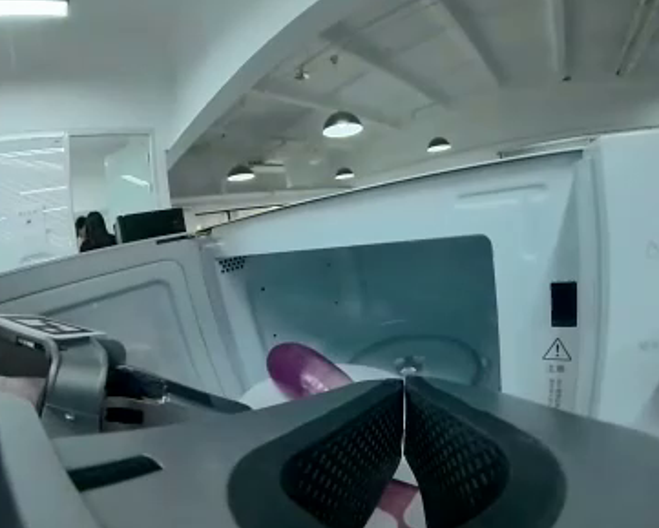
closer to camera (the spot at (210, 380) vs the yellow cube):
yellow cube not found
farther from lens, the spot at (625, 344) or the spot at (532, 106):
spot at (532, 106)
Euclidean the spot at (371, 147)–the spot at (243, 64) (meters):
4.3
